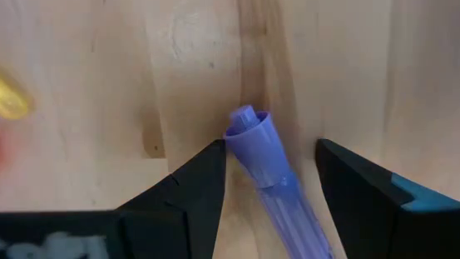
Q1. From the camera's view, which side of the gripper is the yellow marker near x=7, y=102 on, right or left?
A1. left

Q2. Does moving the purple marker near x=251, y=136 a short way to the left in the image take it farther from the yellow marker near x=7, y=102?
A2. no

